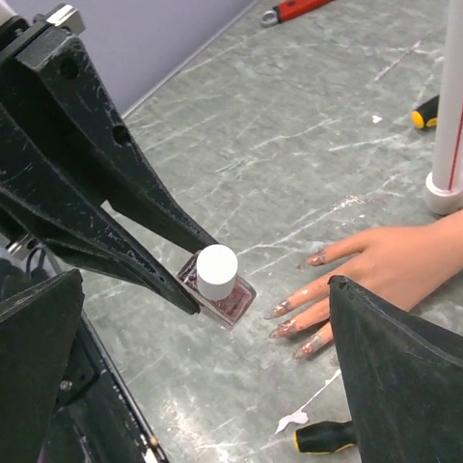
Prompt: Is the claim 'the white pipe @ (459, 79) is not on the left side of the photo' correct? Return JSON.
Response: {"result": "yes"}

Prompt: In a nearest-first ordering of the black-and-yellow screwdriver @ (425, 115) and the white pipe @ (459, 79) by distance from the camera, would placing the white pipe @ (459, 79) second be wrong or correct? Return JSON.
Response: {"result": "wrong"}

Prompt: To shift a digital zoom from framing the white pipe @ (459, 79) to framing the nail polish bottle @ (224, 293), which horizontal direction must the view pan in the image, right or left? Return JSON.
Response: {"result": "left"}

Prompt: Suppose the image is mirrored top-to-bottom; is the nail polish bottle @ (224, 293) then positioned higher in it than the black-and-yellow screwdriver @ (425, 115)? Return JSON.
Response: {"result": "yes"}

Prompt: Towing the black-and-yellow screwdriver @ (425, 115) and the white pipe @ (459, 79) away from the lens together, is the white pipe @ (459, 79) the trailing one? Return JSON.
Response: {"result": "yes"}

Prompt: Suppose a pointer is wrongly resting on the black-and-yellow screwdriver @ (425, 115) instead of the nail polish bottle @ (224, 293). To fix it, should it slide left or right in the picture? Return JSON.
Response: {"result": "left"}

